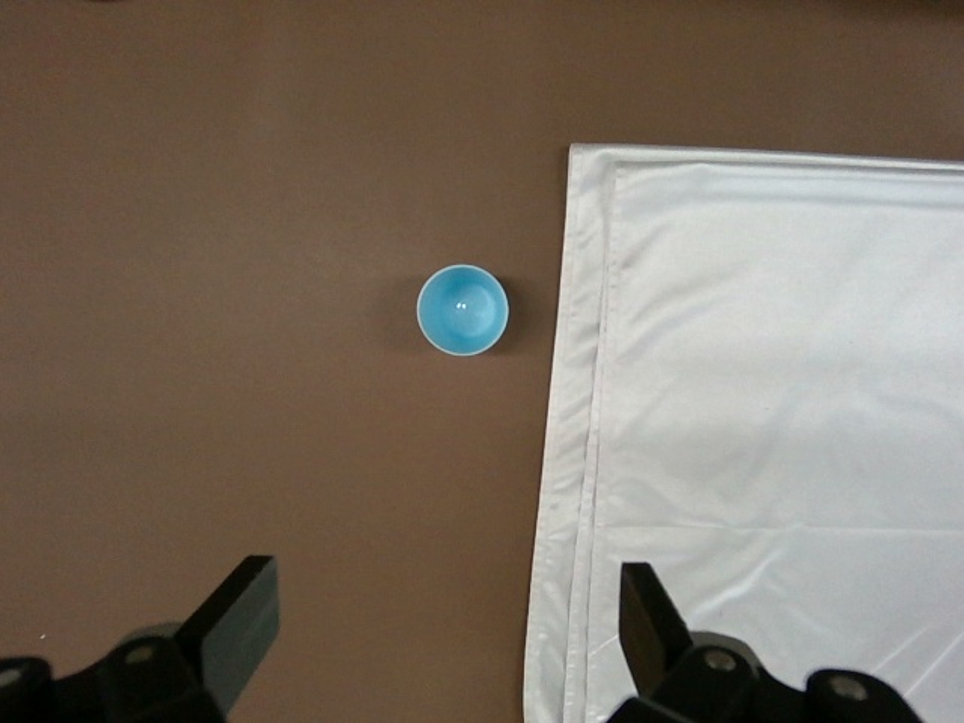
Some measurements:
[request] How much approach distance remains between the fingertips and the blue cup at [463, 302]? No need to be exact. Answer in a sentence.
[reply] In the gripper's forward direction, the gap from the tips to the blue cup at [463, 302] measures 0.42 metres.
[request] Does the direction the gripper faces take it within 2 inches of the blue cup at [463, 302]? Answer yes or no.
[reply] no
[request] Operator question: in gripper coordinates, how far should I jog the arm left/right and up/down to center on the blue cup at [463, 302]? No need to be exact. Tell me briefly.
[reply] Move 0.01 metres to the left and 0.09 metres up.
